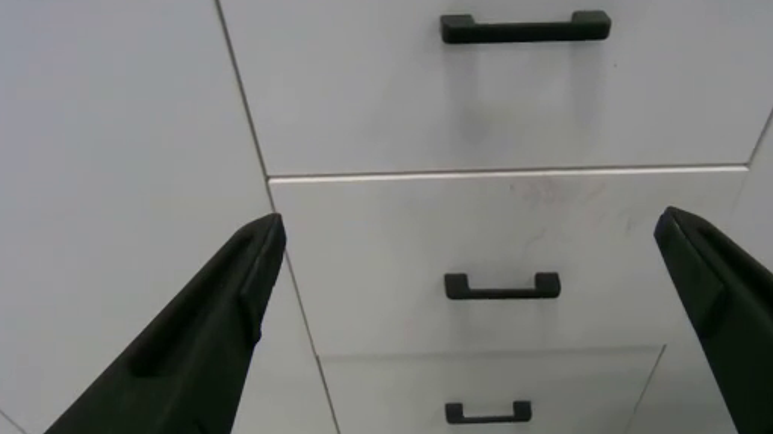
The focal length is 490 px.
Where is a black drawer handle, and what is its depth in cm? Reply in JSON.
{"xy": [589, 24], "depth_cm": 30.4}
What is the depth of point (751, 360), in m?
0.093
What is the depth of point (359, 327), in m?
0.505
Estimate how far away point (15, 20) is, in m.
0.296
